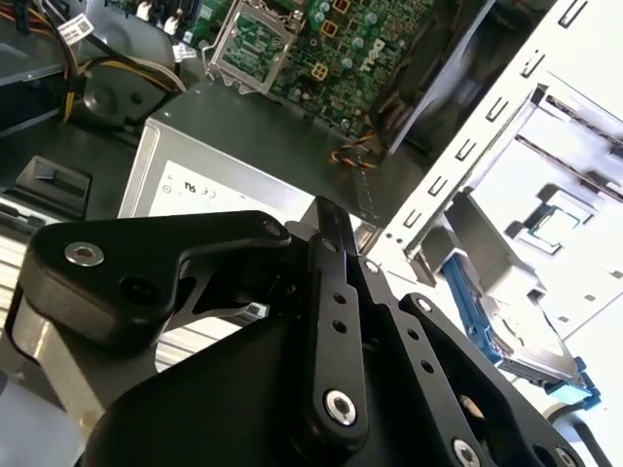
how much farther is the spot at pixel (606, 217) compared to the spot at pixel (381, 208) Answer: The gap is 0.158 meters.
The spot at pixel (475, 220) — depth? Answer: Roughly 0.332 meters.
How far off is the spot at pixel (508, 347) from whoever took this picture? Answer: I'd say 0.297 meters.
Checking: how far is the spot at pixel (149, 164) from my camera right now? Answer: It's about 0.210 meters away.
